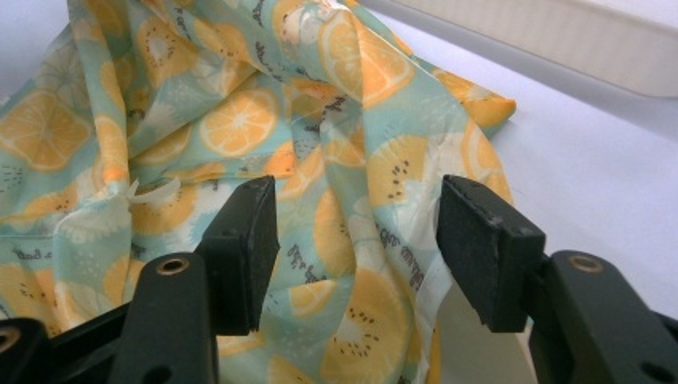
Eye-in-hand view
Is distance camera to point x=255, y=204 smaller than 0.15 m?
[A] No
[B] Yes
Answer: B
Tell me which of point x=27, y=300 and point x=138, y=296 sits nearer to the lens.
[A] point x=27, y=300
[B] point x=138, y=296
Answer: B
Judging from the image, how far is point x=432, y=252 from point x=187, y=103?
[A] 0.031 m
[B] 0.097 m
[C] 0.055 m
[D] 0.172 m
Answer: D
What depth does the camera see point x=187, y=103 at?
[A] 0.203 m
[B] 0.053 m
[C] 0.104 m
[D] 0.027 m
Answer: A
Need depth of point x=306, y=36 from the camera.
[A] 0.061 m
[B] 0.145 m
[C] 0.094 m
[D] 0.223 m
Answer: B
